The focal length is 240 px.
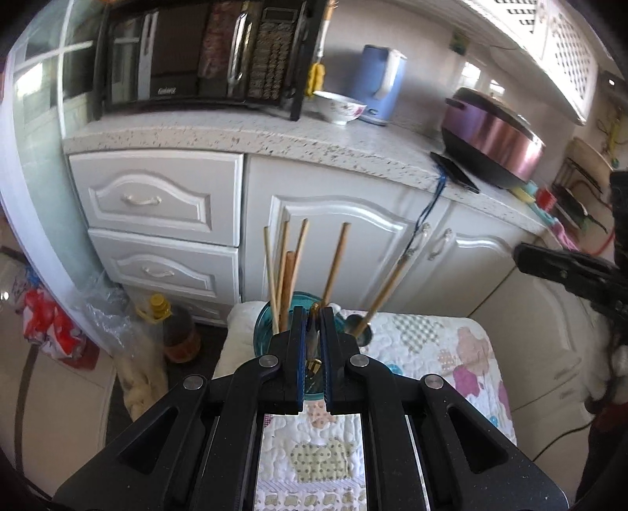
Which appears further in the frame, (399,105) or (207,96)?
(399,105)

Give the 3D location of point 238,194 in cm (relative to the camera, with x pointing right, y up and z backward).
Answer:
(-13.8, 12.1, -44.1)

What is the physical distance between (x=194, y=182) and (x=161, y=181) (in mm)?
79

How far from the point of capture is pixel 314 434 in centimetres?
28.2

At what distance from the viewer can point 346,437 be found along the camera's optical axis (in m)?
0.285

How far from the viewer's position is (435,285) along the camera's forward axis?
0.685m

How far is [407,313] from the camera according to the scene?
2.602 feet

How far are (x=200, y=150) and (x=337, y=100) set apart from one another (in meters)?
0.293

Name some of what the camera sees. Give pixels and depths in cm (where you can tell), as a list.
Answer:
- gold fork [313, 334]
- chopstick [387, 291]: 23.5 cm
- holder cup [264, 334]: 26.0 cm

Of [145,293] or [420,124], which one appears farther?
[420,124]

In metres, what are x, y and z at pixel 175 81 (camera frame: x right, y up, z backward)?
(-0.284, 0.368, -0.349)

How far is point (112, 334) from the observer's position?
416 mm

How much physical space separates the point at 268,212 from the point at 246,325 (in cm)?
23.4

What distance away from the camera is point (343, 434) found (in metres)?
0.287

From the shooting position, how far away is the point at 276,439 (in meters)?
0.267

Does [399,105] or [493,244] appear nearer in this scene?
[493,244]

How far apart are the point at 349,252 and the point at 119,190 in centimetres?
56.4

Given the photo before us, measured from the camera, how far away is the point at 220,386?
0.070 meters
